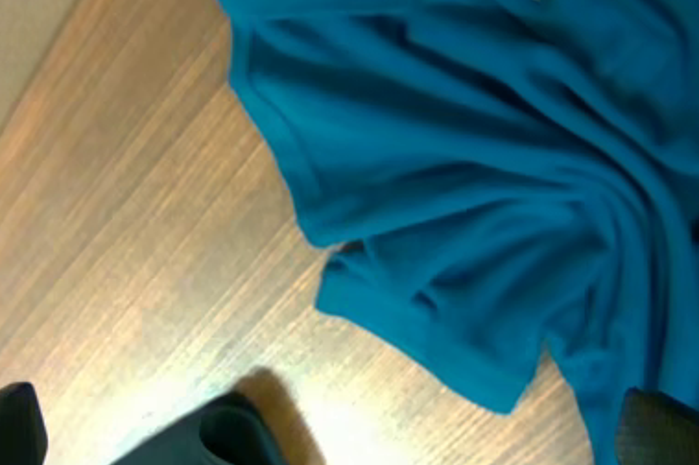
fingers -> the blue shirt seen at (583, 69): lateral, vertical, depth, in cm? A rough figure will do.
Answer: Right 11 cm, up 1 cm, forward 21 cm
